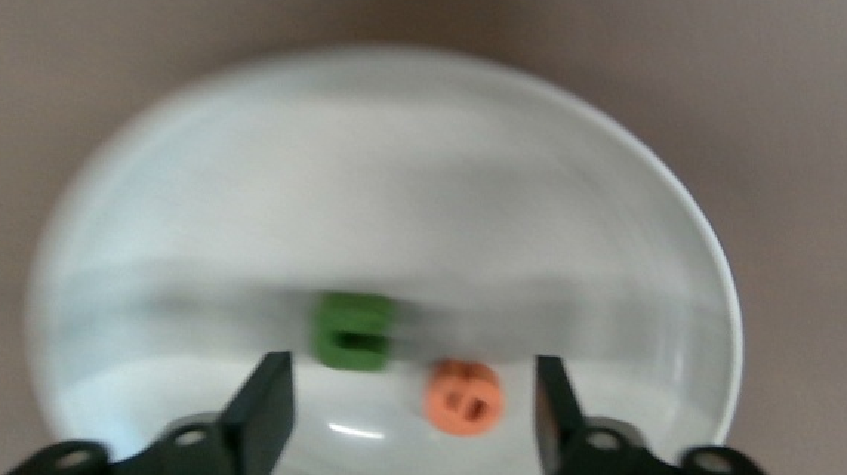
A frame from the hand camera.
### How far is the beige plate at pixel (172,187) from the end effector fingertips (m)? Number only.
0.086

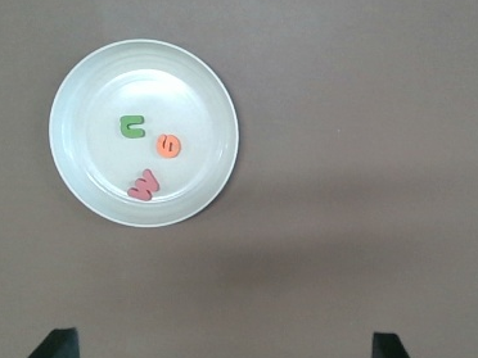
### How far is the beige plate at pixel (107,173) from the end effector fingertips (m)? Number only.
0.415

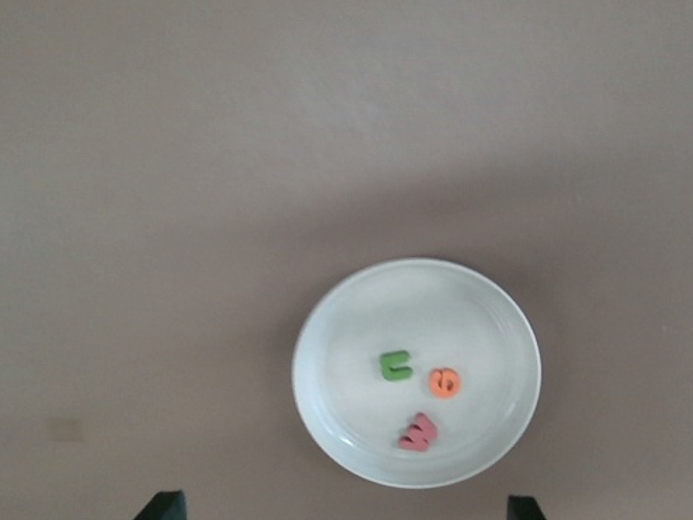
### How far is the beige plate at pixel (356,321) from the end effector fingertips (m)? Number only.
0.283

